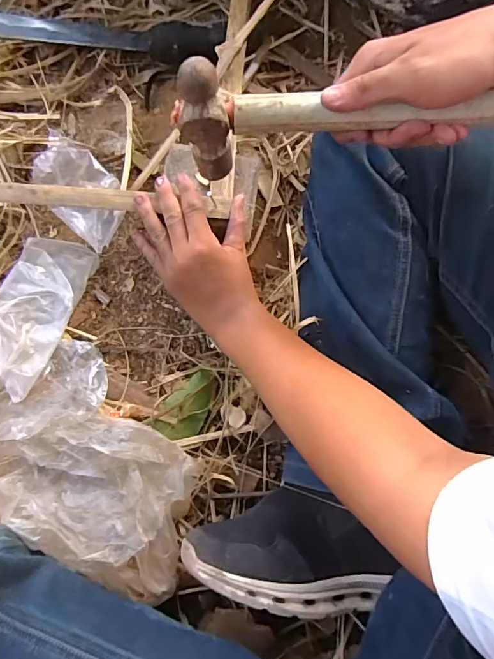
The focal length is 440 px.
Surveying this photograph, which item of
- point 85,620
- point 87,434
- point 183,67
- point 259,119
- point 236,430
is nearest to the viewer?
point 183,67

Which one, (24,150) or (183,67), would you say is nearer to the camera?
(183,67)

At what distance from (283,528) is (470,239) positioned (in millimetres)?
297

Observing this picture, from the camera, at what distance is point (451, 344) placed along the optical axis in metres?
0.49

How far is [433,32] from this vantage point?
273 millimetres

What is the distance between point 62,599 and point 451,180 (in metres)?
0.48

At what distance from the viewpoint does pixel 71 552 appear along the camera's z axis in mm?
402

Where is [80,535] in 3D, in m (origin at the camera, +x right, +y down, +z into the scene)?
(-0.156, 0.190, 0.409)

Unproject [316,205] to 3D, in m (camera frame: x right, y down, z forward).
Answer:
(0.071, -0.132, 0.466)

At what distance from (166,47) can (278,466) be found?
0.49 meters

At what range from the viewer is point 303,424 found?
0.997ft

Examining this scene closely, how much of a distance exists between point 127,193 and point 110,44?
0.23m

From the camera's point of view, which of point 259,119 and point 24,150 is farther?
point 24,150

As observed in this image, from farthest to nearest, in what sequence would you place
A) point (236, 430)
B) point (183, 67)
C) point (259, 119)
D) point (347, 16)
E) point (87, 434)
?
point (347, 16) > point (236, 430) > point (87, 434) > point (259, 119) > point (183, 67)

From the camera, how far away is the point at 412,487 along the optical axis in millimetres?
253

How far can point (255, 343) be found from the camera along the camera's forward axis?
374 mm

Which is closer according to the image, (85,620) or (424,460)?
(424,460)

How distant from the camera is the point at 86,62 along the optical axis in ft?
1.74

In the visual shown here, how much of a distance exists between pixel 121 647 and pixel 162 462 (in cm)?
14.0

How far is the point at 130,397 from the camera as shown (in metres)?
0.46

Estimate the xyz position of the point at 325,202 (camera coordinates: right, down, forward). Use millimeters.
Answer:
(77, -129, 448)

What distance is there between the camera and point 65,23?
51.1 cm

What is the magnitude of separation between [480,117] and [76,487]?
45.2 cm
